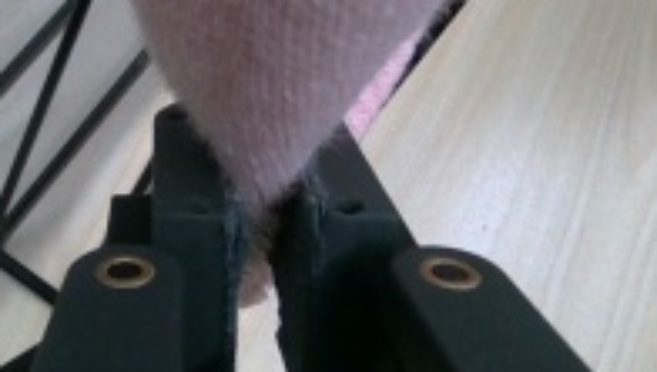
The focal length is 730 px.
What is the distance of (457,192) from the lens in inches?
10.60

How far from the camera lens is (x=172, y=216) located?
0.080 meters

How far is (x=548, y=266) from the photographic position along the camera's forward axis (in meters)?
0.272

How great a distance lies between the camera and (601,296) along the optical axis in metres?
0.275

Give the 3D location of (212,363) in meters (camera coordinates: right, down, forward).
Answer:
(-0.013, 0.020, 0.083)

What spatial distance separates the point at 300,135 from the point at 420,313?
0.025m

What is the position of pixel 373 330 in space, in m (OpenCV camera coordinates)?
(0.004, 0.016, 0.085)

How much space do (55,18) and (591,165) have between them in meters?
0.202

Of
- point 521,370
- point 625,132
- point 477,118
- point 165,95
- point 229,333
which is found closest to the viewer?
point 521,370

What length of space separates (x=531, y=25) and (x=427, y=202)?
9.5 centimetres

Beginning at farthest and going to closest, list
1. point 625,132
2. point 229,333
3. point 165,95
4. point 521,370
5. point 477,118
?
point 625,132 > point 477,118 > point 165,95 > point 229,333 > point 521,370

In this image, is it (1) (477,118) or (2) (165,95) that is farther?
(1) (477,118)

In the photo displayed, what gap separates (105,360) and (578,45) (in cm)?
28.6

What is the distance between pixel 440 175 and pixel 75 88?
0.131m

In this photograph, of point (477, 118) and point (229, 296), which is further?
point (477, 118)

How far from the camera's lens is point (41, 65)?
0.230 m

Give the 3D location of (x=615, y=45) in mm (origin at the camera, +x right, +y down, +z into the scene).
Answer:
(113, -58, 318)

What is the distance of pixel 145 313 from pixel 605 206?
249 mm

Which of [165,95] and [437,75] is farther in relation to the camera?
[437,75]

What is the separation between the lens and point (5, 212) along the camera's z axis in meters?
0.191

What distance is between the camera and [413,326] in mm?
71

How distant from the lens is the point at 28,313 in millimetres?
205

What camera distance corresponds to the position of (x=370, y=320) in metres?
0.085
